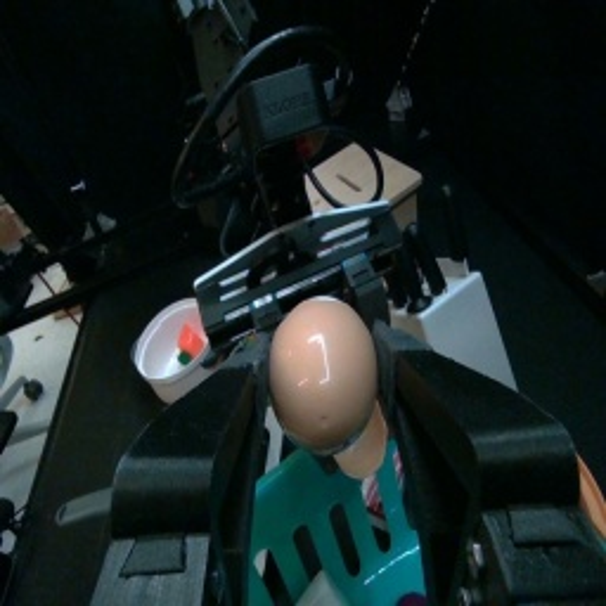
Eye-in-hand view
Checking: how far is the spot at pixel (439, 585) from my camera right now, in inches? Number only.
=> 3.9
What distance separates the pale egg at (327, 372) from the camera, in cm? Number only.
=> 11.7
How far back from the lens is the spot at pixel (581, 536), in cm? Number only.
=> 6.9
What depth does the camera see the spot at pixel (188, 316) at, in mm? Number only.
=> 559
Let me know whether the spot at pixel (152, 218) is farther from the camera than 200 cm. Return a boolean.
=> false
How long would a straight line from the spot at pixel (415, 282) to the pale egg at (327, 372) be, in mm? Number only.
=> 238
